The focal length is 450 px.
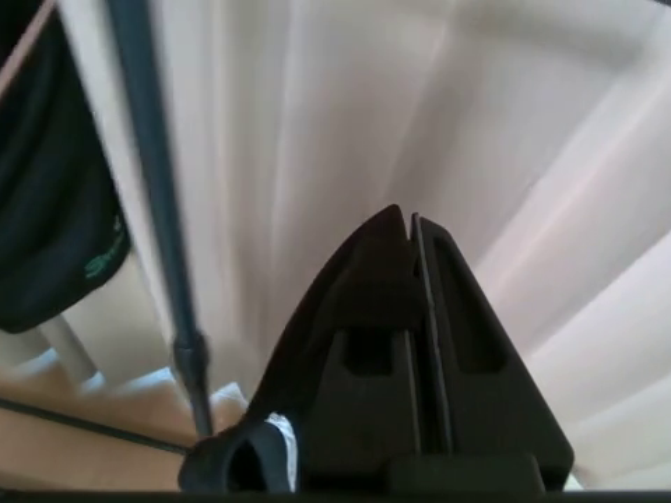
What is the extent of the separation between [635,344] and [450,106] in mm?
427

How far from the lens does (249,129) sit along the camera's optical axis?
1.601 feet

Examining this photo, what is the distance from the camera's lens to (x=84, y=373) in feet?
3.734

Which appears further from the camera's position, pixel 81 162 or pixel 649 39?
pixel 81 162

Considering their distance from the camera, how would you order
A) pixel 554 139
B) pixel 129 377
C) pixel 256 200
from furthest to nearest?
pixel 129 377
pixel 256 200
pixel 554 139

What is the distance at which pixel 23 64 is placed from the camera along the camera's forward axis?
422mm

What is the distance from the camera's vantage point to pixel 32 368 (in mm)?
1194

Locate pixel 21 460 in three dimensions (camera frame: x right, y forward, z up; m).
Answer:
(-0.698, 1.070, -0.467)

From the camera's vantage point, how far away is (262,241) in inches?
22.50

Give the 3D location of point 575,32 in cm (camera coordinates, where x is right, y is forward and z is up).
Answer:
(16.8, 30.5, 15.3)

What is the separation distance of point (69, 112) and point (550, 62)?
1.480 feet

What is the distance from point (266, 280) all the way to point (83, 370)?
73.8cm

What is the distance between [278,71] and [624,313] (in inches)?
18.93

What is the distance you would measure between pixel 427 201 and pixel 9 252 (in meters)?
0.461

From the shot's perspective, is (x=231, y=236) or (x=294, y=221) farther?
(x=231, y=236)

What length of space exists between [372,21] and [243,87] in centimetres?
15.1

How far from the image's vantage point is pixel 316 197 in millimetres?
533

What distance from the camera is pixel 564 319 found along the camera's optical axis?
554mm

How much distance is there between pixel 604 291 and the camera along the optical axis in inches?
19.37

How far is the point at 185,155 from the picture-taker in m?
0.559

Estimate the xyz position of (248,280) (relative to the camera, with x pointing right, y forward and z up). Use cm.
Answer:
(-12.9, 69.7, -4.3)

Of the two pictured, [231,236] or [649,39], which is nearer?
[649,39]

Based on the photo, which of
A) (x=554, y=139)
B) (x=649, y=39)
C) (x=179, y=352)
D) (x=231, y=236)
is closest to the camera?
(x=649, y=39)
